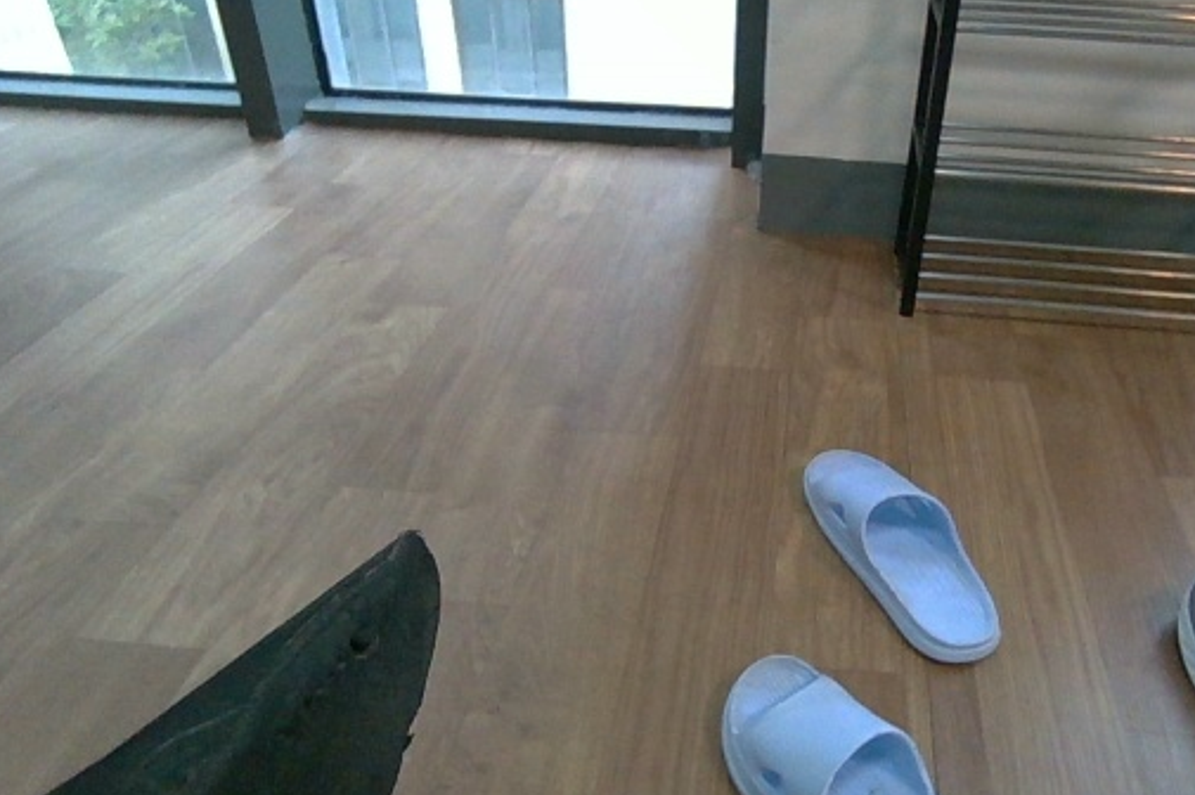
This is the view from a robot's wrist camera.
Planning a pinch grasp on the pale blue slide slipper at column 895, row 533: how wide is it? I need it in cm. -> roughly 8.8 cm
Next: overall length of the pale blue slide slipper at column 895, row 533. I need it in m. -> roughly 0.217 m
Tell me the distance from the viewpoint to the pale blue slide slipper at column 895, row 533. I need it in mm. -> roughly 776 mm
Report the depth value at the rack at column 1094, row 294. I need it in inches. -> roughly 46.8 in
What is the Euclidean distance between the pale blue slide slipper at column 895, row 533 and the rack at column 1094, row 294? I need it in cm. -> roughly 57.2 cm
